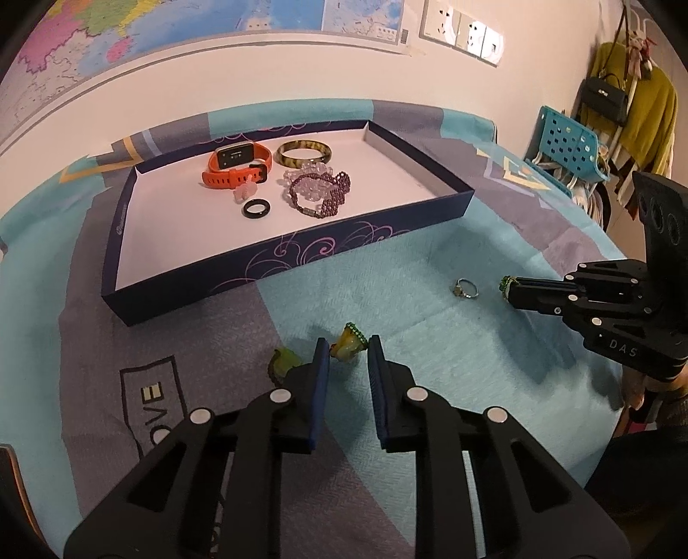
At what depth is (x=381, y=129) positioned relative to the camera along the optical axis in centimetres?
29.6

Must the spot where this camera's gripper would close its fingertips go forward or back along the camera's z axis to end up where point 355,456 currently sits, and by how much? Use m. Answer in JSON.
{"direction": "back", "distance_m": 0.027}

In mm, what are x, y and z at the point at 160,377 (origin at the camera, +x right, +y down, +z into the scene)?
(-101, 55, 110)

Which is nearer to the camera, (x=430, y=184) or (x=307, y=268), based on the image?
(x=307, y=268)

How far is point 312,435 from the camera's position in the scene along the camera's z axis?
0.220 feet

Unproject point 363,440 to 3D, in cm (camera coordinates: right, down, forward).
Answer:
(0.8, 7.8, 10.8)

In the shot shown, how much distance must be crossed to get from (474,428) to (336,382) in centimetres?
7.6

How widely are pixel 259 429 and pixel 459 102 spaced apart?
2.047ft

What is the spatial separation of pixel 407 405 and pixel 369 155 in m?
0.292

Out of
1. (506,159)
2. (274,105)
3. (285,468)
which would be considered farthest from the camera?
(506,159)

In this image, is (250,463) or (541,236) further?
(541,236)

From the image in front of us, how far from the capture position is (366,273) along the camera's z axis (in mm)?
176

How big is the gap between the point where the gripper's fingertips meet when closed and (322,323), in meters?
0.024

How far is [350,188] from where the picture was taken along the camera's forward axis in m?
0.239

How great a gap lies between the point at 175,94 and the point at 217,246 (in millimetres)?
255

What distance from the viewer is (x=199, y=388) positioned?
0.112m

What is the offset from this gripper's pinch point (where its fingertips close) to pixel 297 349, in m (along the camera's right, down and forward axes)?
(-0.026, 0.004, 0.006)

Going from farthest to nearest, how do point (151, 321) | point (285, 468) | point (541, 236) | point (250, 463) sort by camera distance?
1. point (541, 236)
2. point (151, 321)
3. point (285, 468)
4. point (250, 463)

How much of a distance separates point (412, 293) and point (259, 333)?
0.098 m

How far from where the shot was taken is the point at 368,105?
1.182 feet

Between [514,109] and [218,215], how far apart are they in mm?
776

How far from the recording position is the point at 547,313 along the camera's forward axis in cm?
14.0

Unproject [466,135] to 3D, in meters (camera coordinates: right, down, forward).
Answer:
(0.267, -0.316, 0.483)

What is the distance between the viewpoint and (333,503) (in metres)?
0.086

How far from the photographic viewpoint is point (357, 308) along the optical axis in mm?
157

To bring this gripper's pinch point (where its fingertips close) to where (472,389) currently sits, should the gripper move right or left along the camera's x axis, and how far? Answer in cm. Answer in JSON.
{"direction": "right", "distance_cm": 7.2}

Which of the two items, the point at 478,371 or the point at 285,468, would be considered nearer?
the point at 285,468
